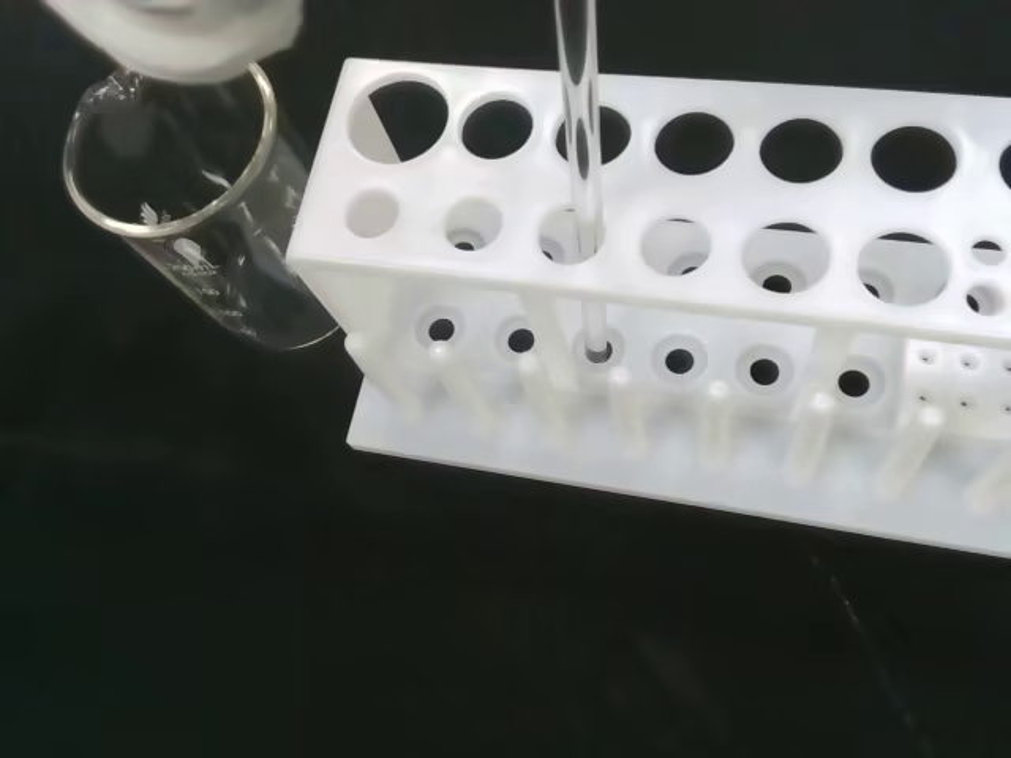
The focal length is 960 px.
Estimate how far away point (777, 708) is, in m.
0.29
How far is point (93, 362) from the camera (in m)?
0.38
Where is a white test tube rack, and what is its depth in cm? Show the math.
Location: (746, 419)
Edges: (643, 495), (669, 79)
Span in pixels = √((669 − 643)² + (495 − 79)²) = 417 px
True span ≈ 13.1 cm
Depth = focal length × true span / span in pixels = 960 × 13.1 / 417 = 30.2 cm
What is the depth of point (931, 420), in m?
0.25
